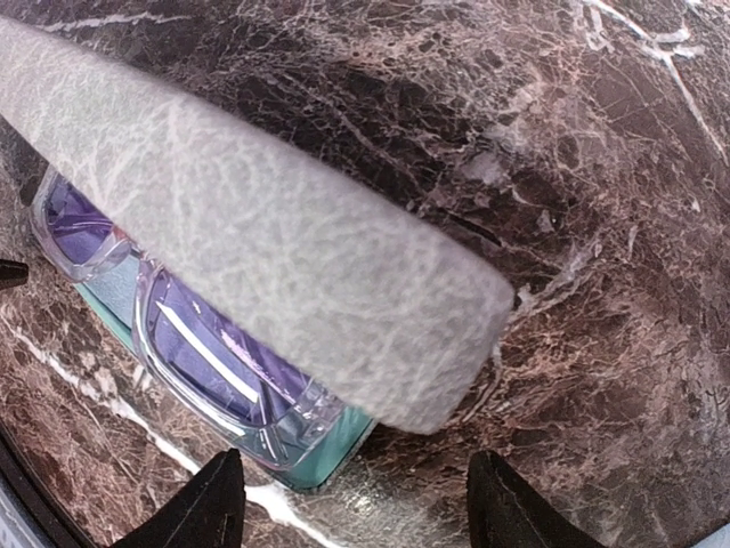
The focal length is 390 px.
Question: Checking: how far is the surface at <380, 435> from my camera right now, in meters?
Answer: 0.115 m

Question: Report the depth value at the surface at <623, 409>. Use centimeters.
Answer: 10.0 cm

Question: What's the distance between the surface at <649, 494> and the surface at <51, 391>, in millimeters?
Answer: 256 mm

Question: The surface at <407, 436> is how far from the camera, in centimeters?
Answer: 11.4 cm

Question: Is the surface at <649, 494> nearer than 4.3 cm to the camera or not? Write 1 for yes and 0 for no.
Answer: 0

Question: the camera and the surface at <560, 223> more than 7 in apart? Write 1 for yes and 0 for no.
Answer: 0

